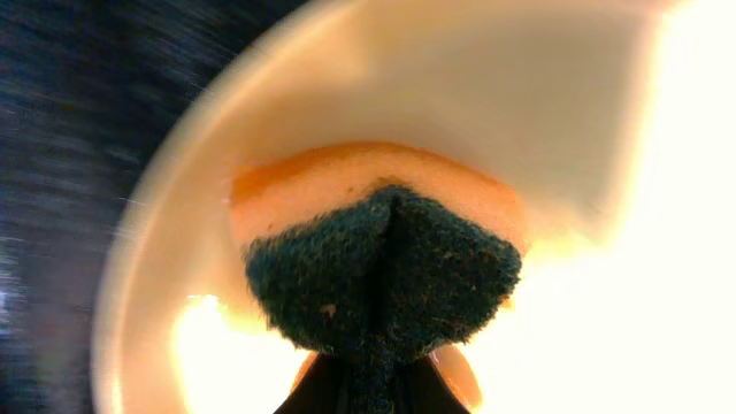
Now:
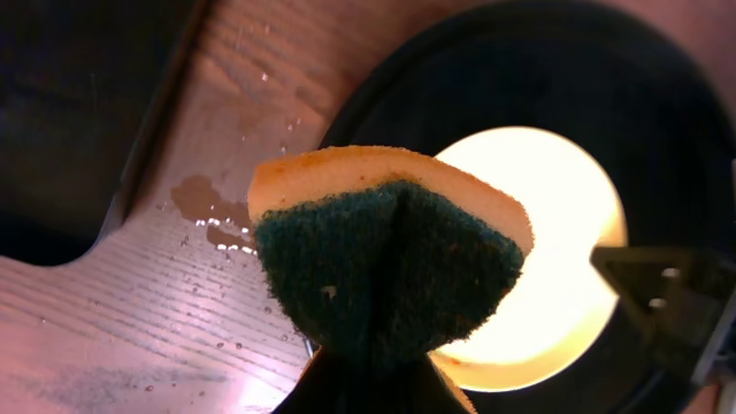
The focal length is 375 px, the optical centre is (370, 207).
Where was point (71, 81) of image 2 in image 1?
out of view
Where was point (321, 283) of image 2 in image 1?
on the gripper
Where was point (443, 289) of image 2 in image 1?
on the gripper
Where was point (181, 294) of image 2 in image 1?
out of view
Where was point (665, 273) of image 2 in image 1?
out of view
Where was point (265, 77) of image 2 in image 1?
out of view
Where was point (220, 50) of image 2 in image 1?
out of view
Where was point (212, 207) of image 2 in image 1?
out of view
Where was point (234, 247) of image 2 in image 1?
out of view
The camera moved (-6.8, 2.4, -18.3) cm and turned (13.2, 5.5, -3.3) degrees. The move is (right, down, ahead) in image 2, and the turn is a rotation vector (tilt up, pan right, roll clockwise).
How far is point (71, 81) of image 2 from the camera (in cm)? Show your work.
In image 1: out of view, so can't triangulate
Depth ≈ 21.9 cm
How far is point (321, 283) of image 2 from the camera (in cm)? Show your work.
In image 1: it moves with the camera, so can't triangulate
Depth ≈ 6.1 cm
